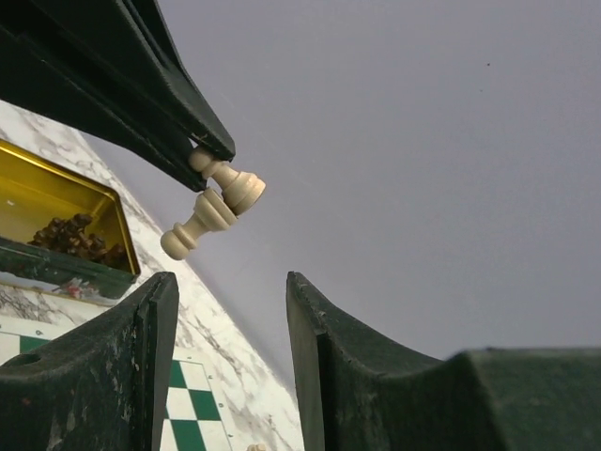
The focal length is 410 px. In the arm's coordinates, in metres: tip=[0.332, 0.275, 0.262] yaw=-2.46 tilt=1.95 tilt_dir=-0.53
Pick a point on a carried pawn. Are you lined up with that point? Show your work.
Carried pawn: at (213, 218)
Where the gripper would land if lowered straight down: below the picture
Error right in the picture ~ -0.020 m
Error up in the picture ~ -0.001 m
Picture right, in the arm's axes = (cos(yaw), sin(yaw)) = (cos(-2.46), sin(-2.46)) = (-0.777, -0.630)
Picture up, in the arm's axes = (-sin(yaw), cos(yaw)) = (0.630, -0.777)
Move = error right * picture right + error up * picture up = -0.020 * (-0.777, -0.630) + (-0.001) * (0.630, -0.777) = (0.015, 0.013) m
New position = tip + move = (0.332, 0.275) + (0.015, 0.013) = (0.347, 0.288) m
Length of the move = sqrt(0.015**2 + 0.013**2) = 0.01985 m
Lined up (within 0.02 m)? 0.01985 < 0.02, so yes
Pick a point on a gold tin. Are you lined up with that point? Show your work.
Gold tin: at (24, 192)
Where the gripper would land if lowered straight down: below the picture
Error right in the picture ~ -0.160 m
Error up in the picture ~ 0.352 m
Picture right, in the arm's axes = (cos(yaw), sin(yaw)) = (cos(-2.46), sin(-2.46)) = (-0.777, -0.630)
Picture up, in the arm's axes = (-sin(yaw), cos(yaw)) = (0.630, -0.777)
Move = error right * picture right + error up * picture up = -0.160 * (-0.777, -0.630) + 0.352 * (0.630, -0.777) = (0.346, -0.173) m
New position = tip + move = (0.332, 0.275) + (0.346, -0.173) = (0.678, 0.102) m
Length of the move = sqrt(0.346**2 + (-0.173)**2) = 0.387 m
Lined up (within 0.02 m)? 0.387 >= 0.02, so no
